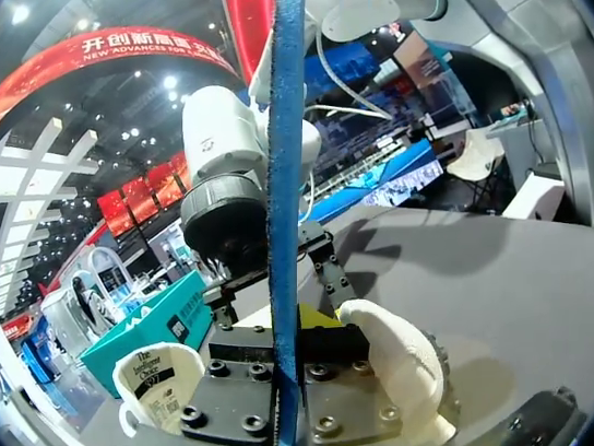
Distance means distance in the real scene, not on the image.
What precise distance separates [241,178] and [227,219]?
0.031 metres

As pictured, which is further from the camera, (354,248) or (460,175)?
(460,175)

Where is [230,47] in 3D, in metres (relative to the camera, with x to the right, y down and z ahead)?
(-1.545, -4.051, 4.067)

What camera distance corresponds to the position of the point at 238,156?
0.222m

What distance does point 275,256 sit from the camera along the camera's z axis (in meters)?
0.069

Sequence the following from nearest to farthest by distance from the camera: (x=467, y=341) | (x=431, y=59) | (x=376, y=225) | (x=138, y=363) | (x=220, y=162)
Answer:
(x=138, y=363) → (x=467, y=341) → (x=220, y=162) → (x=376, y=225) → (x=431, y=59)

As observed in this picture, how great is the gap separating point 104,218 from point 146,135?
2782 mm

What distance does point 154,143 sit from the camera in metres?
5.539

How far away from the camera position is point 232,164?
0.224 m

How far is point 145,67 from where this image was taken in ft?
9.931

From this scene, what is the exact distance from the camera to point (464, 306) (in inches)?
7.21

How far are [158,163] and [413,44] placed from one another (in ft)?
25.069

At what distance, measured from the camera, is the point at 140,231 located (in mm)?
5536

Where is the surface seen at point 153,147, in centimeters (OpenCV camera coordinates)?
(-422.5, -221.3, 559.2)

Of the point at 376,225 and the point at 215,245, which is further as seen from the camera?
the point at 376,225

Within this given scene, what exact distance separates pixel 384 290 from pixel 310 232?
0.189 m

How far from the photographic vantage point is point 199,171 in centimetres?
21.6
